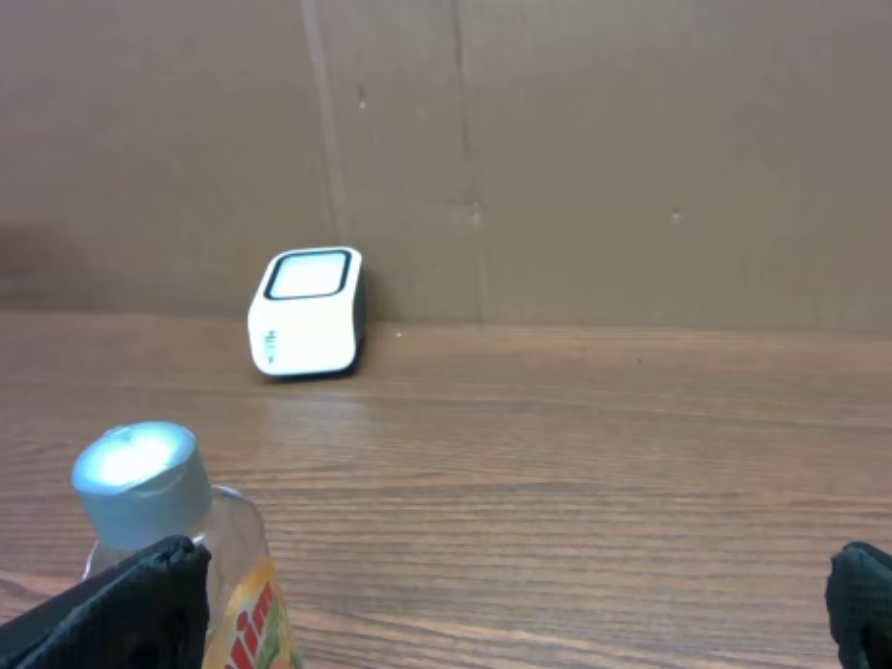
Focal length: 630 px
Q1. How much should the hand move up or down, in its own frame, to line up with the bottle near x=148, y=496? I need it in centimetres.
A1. Down by 3.7 cm

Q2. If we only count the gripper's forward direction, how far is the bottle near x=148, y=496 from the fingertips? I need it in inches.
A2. About 2.5 in

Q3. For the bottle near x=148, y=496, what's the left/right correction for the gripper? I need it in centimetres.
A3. Left by 10.4 cm

